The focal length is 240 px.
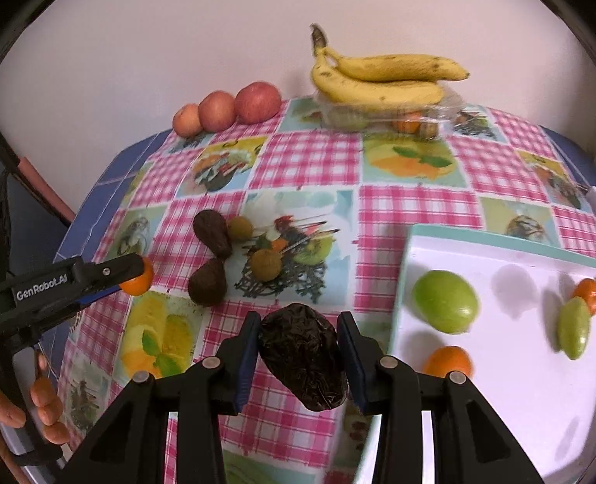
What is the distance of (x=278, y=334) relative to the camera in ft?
0.329

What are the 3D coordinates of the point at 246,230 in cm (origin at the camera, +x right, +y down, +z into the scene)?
(-4.8, -1.1, 21.8)

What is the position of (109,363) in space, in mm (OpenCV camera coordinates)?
(-227, 140, 188)

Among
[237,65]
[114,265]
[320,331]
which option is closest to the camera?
[320,331]

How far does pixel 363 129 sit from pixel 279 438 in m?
0.332

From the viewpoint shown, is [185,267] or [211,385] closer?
[211,385]

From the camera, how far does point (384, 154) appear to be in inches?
9.69

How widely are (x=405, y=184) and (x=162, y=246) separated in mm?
283

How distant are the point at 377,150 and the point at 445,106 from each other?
112 mm

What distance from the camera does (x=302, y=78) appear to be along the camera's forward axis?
36.2 centimetres

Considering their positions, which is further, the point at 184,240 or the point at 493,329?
the point at 184,240

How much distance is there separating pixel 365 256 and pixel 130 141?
71.6 centimetres

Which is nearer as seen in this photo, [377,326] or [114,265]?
[114,265]

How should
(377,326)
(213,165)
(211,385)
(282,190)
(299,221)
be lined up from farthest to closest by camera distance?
(213,165) → (282,190) → (299,221) → (377,326) → (211,385)

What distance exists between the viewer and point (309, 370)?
9.3cm

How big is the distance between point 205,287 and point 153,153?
1.332ft

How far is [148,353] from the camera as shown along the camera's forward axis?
0.613ft

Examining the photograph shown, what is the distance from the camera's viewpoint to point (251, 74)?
1.203ft

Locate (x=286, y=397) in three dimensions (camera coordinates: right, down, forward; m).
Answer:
(-0.008, 0.113, 0.147)

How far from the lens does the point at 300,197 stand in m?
0.239

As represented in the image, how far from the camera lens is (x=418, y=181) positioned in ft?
0.699

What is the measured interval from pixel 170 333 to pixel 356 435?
0.186 metres

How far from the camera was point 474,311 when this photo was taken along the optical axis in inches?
4.56
